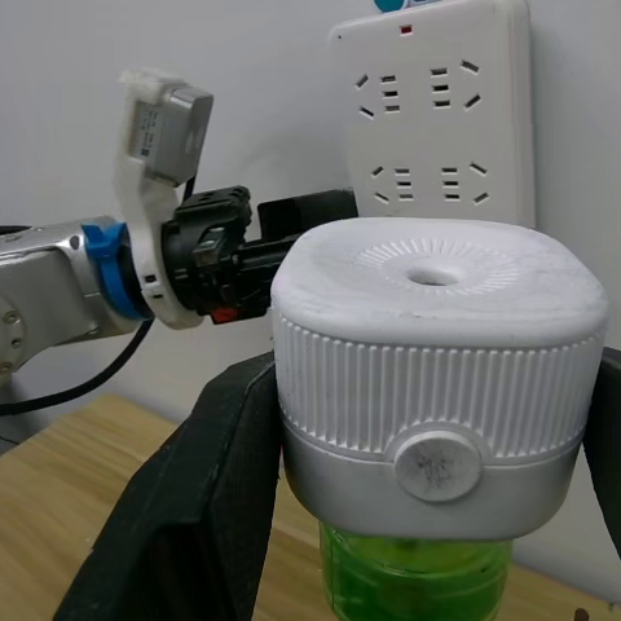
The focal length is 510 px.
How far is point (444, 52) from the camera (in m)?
0.20
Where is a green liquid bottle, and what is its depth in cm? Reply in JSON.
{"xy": [415, 577], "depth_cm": 9.1}
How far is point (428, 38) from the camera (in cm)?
20.5
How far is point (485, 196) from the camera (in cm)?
22.8
